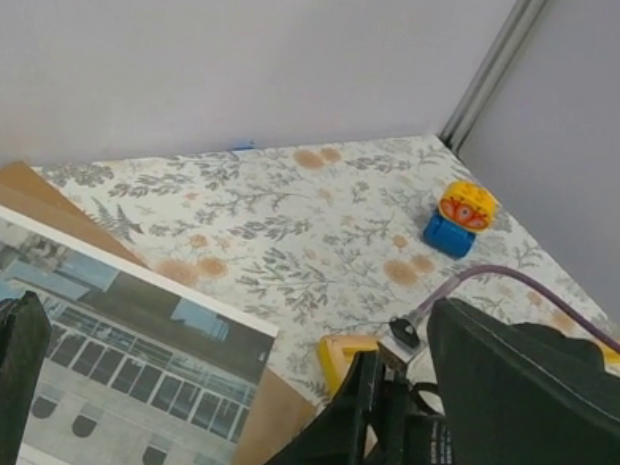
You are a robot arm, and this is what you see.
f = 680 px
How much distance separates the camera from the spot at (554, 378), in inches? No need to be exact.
~4 in.
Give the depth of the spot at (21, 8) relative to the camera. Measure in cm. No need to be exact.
~58 cm.
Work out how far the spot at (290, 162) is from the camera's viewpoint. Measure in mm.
~876 mm.
